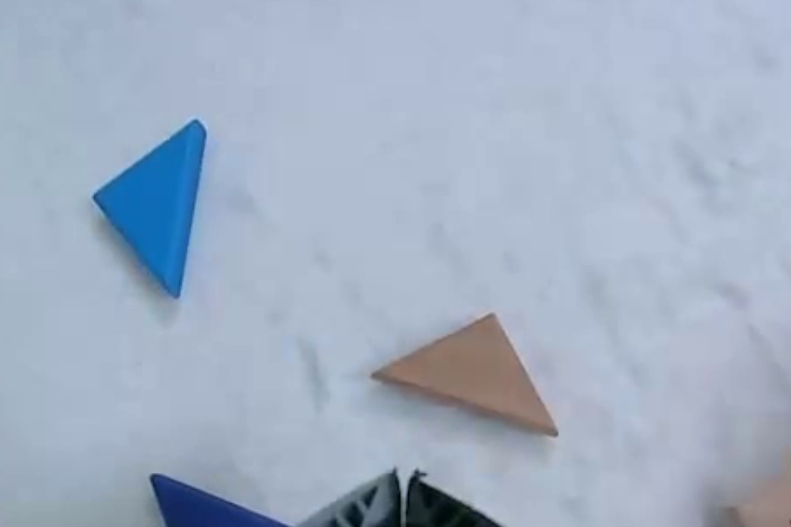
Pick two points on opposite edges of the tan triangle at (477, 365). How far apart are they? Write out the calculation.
Actual span: about 2.4 cm
Edges: (464, 406), (494, 313)
Span in pixels = sqrt((494 - 464)^2 + (406 - 313)^2) = 98 px
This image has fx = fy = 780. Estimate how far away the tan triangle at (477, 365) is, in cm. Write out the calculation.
Depth = focal length * actual span / span in pixels = 780 * 2.4 / 98 = 19.1 cm
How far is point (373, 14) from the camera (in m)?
0.217
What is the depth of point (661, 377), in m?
0.197
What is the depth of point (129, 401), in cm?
19.6
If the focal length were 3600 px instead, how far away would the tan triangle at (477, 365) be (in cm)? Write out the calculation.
Depth = focal length * actual span / span in pixels = 3600 * 2.4 / 98 = 88.2 cm
